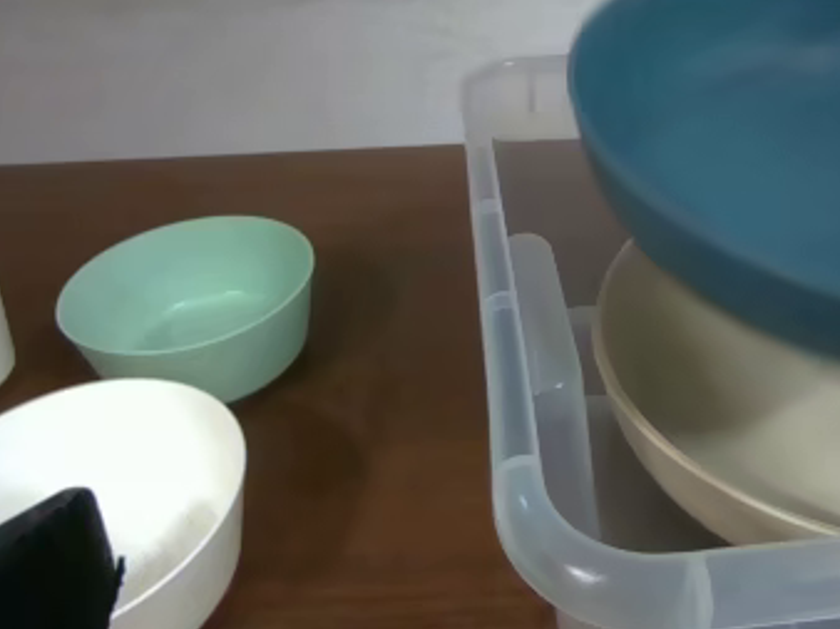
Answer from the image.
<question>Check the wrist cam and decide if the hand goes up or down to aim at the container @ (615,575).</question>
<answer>Down.</answer>
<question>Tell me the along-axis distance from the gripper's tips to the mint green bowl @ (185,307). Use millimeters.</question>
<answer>302 mm.</answer>
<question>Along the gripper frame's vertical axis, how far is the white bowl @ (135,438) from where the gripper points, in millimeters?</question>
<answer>Down 135 mm.</answer>
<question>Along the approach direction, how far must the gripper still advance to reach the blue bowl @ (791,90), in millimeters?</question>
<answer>207 mm.</answer>
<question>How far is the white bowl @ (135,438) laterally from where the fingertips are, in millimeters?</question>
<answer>Left 145 mm.</answer>
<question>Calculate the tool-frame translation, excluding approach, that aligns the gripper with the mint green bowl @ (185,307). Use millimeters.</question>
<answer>Left 172 mm / down 149 mm.</answer>
